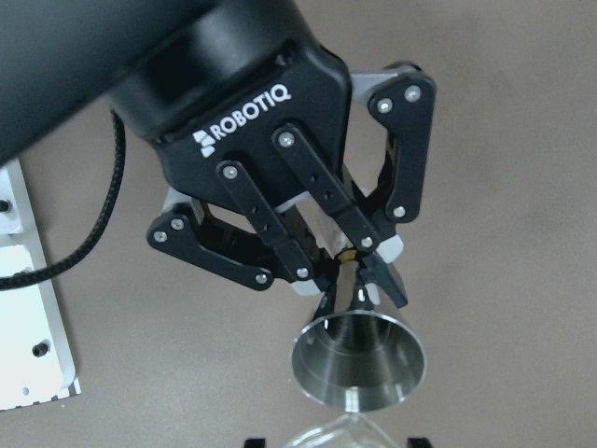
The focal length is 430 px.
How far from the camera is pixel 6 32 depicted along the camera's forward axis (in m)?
0.09

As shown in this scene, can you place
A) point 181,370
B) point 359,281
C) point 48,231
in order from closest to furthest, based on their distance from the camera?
point 359,281 < point 181,370 < point 48,231

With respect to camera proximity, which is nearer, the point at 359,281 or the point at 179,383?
the point at 359,281

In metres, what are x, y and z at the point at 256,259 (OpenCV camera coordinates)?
(-0.020, 0.017, 0.197)

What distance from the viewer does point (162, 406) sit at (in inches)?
13.45

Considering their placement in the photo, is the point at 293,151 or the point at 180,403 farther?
the point at 180,403

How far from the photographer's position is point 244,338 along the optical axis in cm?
32.4

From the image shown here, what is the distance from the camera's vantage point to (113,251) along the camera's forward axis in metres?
0.35

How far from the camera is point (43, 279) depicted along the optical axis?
7.19 inches

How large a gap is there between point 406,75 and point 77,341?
338 millimetres

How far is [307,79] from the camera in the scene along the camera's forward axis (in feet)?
0.49

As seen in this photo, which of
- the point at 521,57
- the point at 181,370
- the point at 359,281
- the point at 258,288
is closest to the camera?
the point at 359,281

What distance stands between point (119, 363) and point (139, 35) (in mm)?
314

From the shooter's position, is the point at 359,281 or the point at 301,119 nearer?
the point at 301,119

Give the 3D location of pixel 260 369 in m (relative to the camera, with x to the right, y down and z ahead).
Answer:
(-0.029, 0.109, 0.322)

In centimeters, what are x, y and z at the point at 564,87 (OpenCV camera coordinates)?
(16.7, -8.5, 27.0)

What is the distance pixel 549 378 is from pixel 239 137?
25.6 cm

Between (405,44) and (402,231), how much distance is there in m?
0.13

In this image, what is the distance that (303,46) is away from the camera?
0.14 metres

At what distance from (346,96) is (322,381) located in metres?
0.11

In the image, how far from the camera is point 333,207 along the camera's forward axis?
171mm

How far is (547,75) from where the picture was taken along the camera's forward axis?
27.2 centimetres
